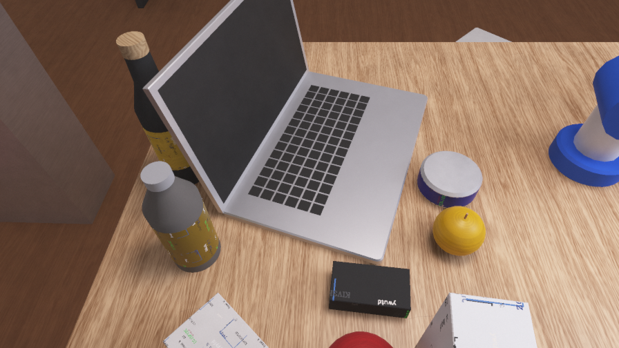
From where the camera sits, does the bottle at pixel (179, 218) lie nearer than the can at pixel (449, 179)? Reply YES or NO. YES
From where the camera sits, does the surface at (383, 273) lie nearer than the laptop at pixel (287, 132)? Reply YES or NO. YES
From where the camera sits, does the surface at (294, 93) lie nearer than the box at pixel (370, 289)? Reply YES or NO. NO
